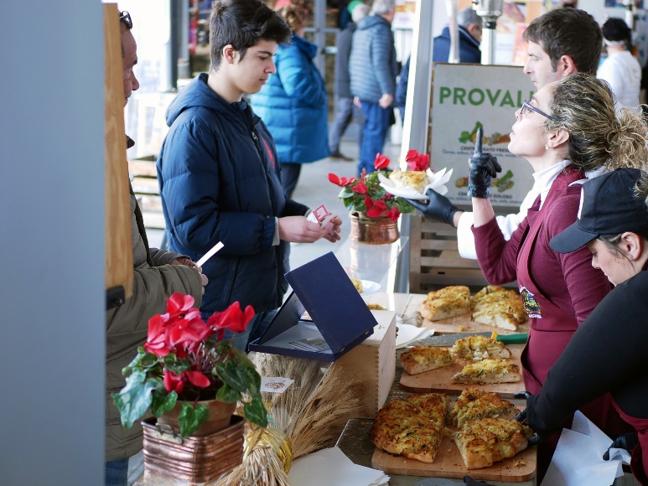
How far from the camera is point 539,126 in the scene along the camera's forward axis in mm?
2543

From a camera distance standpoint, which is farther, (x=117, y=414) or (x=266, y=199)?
(x=266, y=199)

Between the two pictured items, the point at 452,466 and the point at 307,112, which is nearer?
the point at 452,466

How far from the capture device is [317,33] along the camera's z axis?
1247 cm

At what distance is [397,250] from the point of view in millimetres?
3883

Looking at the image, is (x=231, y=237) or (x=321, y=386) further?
(x=231, y=237)

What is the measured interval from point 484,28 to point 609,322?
13.8ft

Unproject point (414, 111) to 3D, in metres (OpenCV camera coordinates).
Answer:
(0.49, -0.71, 4.71)

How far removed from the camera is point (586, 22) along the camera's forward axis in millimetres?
3064

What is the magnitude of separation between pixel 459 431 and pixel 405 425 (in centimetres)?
16

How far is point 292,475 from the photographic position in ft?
6.36

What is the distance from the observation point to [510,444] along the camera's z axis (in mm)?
2058

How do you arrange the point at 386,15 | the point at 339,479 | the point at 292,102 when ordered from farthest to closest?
1. the point at 386,15
2. the point at 292,102
3. the point at 339,479

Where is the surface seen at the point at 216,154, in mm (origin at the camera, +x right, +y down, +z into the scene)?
(-359, -296, 2958)

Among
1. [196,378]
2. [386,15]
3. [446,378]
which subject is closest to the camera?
[196,378]

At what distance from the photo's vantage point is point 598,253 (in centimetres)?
205

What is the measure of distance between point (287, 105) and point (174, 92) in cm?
137

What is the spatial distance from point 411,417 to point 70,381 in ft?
4.21

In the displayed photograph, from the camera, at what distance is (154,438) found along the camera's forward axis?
1.46 meters

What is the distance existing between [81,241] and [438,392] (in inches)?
65.3

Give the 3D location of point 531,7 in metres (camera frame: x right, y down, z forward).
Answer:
(2.46, -2.80, 10.34)

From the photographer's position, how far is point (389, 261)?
3692 mm

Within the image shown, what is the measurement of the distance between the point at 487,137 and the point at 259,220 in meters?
1.93
